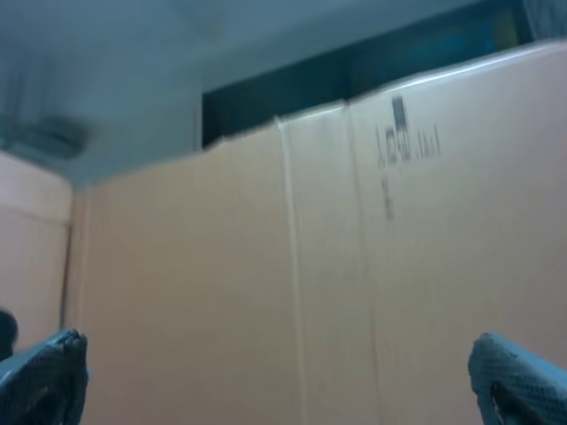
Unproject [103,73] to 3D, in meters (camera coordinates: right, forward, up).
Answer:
(-1.286, 2.728, 0.991)

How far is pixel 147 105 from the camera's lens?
9.755 ft

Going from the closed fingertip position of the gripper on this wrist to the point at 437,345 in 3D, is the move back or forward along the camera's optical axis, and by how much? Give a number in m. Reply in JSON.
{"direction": "forward", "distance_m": 0.498}

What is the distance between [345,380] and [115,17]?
2546mm

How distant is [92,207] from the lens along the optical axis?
1049 millimetres

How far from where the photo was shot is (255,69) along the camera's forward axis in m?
2.647

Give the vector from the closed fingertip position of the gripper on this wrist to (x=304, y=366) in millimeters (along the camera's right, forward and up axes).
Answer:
(36, 589, -241)

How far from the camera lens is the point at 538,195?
0.570 m

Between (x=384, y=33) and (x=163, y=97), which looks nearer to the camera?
(x=384, y=33)

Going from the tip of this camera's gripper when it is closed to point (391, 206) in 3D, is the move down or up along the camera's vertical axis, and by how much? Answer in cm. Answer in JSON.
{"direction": "up", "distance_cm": 4.6}

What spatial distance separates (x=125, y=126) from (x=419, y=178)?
2.949 metres

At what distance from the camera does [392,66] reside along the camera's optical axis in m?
2.252

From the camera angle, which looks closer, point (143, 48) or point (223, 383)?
point (223, 383)

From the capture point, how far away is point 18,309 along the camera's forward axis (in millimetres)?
952

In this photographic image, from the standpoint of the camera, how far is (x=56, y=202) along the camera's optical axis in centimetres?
104.5

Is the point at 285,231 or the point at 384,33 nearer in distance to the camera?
the point at 285,231

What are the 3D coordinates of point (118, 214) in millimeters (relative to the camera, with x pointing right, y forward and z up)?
(-427, 995, -5)

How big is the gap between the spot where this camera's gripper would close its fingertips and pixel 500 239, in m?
0.590

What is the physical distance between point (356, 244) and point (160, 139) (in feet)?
8.376

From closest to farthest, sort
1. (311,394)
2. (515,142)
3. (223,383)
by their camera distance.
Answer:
1. (515,142)
2. (311,394)
3. (223,383)

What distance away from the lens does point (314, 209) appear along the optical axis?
0.735 metres

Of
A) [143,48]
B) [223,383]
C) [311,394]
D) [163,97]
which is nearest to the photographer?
[311,394]

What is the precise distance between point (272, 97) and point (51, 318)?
198.6cm

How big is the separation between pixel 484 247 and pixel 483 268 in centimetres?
3.3

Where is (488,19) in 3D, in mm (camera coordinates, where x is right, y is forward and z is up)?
(1105, 2028, 1042)

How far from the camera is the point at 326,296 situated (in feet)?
2.267

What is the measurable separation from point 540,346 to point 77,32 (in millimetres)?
2892
